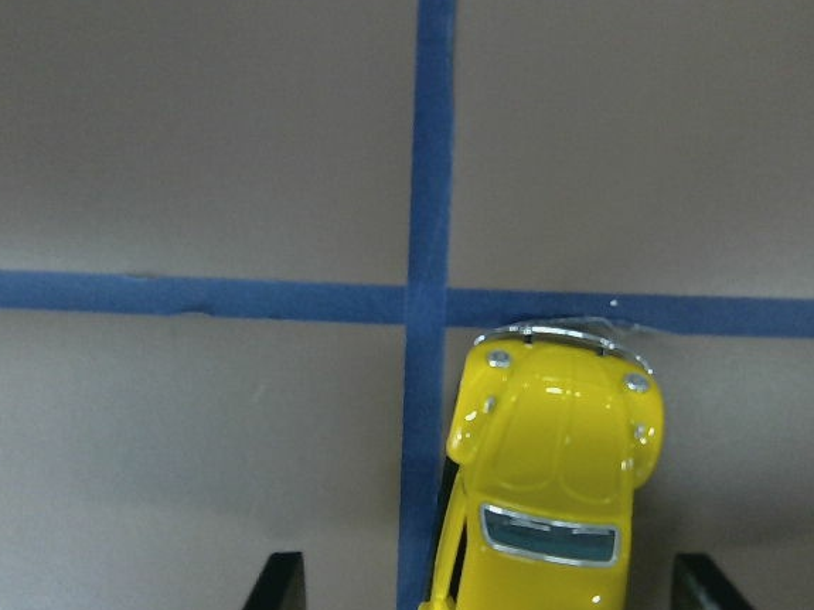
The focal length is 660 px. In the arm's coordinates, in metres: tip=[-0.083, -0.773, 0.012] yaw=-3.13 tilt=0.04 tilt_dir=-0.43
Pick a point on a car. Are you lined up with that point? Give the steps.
Car: pixel (554, 442)
Where the gripper would land: (485, 573)
Offset right in the image ≈ 0.014 m
Offset up in the image ≈ 0.038 m
Image right, in the arm's axes = (cos(yaw), sin(yaw)) = (cos(-3.13), sin(-3.13)) = (-1.000, -0.012)
Image up, in the arm's axes = (-sin(yaw), cos(yaw)) = (0.012, -1.000)
Move = offset right × image right + offset up × image up = 0.014 × (-1.000, -0.012) + 0.038 × (0.012, -1.000) = (-0.014, -0.038) m
New position = tip + move = (-0.083, -0.773) + (-0.014, -0.038) = (-0.097, -0.811) m
Distance to move = √((-0.014)² + (-0.038)²) = 0.040 m
Lined up (within 0.02 m)? 0.040 ≥ 0.02, so no
